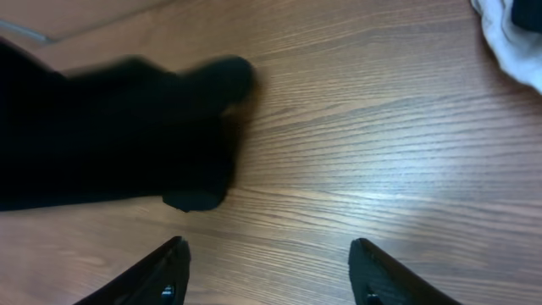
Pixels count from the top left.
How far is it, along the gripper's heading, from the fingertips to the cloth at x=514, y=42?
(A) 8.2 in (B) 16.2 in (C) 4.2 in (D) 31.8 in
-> (A)
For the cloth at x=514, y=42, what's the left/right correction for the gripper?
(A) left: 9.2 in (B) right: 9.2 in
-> (B)
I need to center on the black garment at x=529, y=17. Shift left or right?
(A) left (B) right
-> (B)
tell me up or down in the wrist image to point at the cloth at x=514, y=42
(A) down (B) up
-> (B)
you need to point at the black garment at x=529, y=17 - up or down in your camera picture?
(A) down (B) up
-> (B)
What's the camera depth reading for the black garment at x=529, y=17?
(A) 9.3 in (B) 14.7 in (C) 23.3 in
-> (A)
